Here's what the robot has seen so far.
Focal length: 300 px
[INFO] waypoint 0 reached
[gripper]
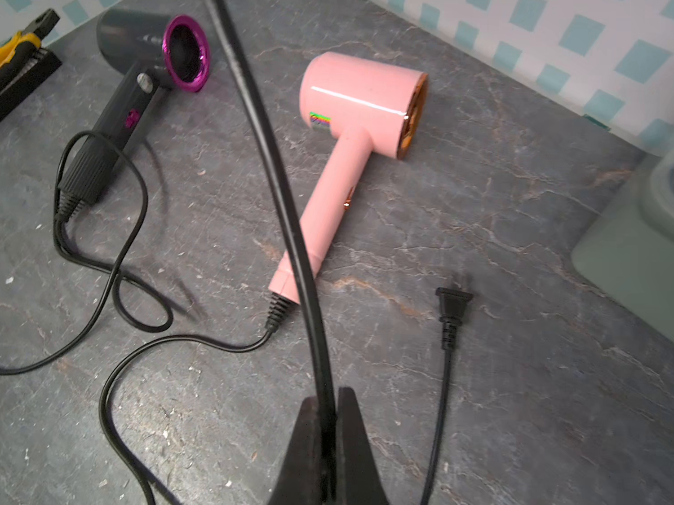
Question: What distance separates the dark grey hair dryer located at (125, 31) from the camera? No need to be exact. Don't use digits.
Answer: thirty-three centimetres

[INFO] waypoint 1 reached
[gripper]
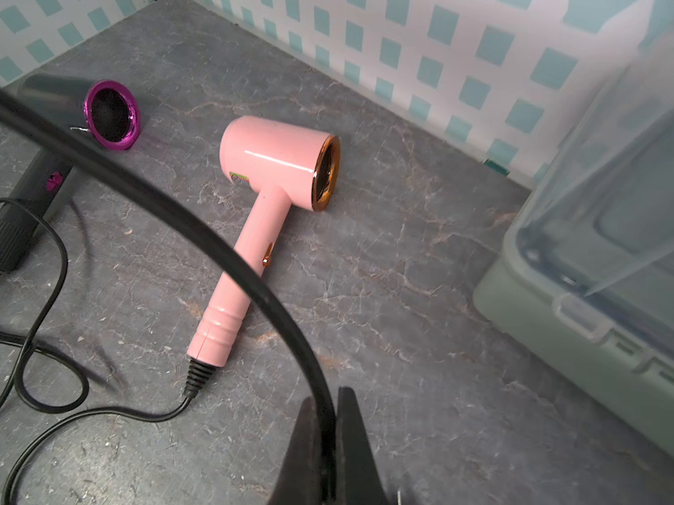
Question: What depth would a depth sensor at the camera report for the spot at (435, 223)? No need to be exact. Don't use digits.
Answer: thirty-three centimetres

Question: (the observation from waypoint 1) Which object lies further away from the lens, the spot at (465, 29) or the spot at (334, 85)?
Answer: the spot at (334, 85)

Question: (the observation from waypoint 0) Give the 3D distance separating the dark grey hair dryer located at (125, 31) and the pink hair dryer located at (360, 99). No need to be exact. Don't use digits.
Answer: twenty-nine centimetres

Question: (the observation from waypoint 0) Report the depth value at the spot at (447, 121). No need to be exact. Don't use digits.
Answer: thirty-four centimetres

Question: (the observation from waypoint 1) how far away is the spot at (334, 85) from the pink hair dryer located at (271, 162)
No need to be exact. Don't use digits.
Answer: twenty-one centimetres

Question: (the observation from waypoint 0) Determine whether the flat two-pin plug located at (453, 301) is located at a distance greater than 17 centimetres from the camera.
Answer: yes

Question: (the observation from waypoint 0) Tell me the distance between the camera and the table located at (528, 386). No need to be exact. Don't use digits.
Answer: twenty-four centimetres

